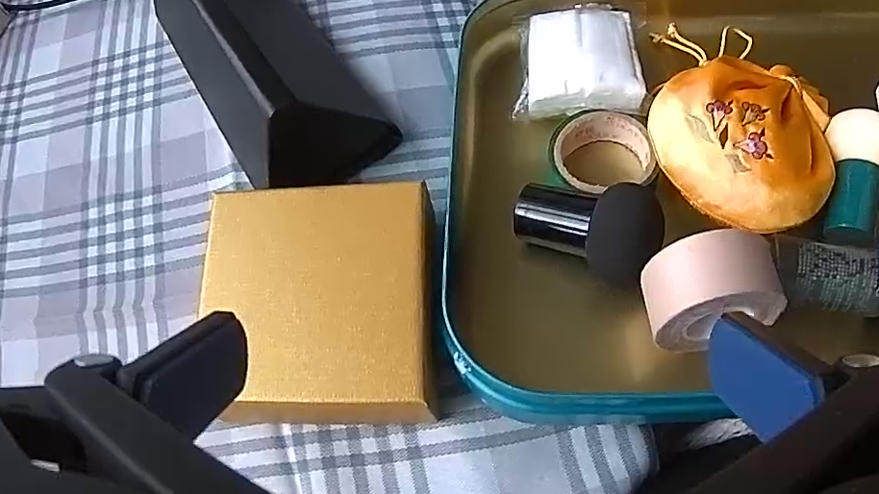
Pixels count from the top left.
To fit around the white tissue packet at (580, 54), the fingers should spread 0.049m.
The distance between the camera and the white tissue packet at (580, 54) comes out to 0.311m.
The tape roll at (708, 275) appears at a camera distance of 0.220m.
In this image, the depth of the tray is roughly 0.258m.
